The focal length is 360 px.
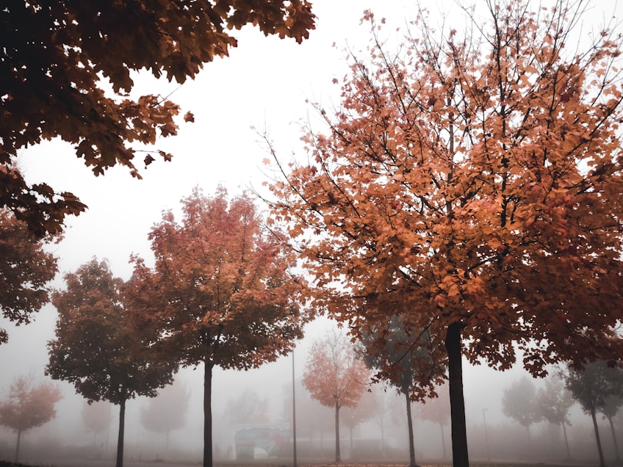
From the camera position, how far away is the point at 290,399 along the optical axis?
78.9 m

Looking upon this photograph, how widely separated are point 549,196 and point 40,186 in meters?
5.44

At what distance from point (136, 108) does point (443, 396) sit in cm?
6147

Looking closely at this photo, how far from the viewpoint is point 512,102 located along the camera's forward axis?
5.85 metres

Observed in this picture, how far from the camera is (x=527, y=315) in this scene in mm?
5168

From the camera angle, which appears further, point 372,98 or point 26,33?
point 372,98

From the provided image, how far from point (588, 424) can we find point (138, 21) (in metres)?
88.6

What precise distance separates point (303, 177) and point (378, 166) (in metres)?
1.45

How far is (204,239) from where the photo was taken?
39.7 ft

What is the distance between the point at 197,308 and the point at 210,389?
2.92 m

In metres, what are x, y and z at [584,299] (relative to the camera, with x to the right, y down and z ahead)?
(3.46, 0.84, 4.68)

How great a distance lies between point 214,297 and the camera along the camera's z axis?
11444 mm

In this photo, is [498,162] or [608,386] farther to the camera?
[608,386]

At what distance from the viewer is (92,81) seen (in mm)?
2902

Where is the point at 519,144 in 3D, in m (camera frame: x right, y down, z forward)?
(2.93, -1.26, 5.18)

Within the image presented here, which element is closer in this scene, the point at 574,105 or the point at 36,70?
the point at 36,70

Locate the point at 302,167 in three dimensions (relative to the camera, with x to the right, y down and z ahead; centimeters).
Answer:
(-17, -118, 652)

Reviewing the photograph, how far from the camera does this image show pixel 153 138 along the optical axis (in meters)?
3.24

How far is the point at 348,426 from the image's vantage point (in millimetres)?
46503

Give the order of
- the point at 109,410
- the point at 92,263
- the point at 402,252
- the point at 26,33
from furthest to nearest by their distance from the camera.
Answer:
the point at 109,410 > the point at 92,263 > the point at 402,252 > the point at 26,33

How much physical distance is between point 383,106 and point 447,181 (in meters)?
1.78

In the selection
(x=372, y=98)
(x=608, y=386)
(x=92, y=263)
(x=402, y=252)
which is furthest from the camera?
(x=608, y=386)

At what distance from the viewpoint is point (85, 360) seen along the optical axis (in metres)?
17.4
